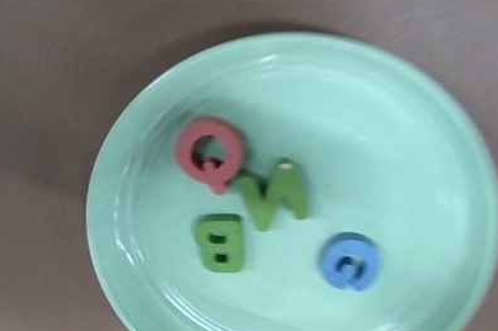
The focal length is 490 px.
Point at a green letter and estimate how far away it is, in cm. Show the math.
Location: (286, 188)
Edge pixels: (247, 204), (302, 186)
Size in the image = sqrt((302 - 247)^2 + (204 - 186)^2) = 58 px
Physical size: about 3.0 cm
Distance from the camera = focal length * physical size / size in the image = 490 * 3.0 / 58 = 25.3 cm
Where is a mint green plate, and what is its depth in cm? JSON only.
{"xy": [393, 160], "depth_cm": 24.5}
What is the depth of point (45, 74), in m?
0.241
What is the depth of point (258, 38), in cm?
20.9
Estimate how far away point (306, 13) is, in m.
0.228
